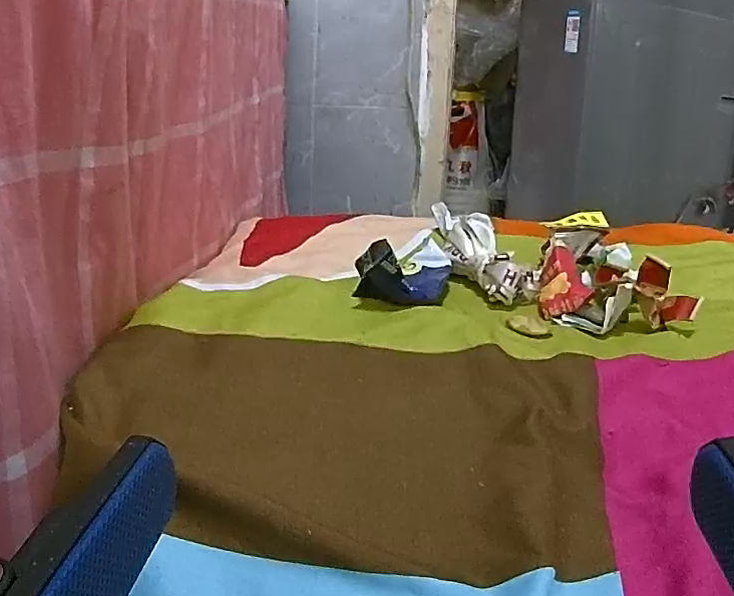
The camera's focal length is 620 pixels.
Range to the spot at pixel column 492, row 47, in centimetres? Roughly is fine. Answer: 171 cm
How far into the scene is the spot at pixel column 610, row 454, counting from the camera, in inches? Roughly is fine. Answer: 10 in
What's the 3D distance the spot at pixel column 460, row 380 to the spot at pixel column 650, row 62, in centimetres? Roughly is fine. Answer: 120 cm
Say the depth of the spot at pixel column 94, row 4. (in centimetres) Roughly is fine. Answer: 24 cm
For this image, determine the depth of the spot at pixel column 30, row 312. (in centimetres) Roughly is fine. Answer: 21 cm
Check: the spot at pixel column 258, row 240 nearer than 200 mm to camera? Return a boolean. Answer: False
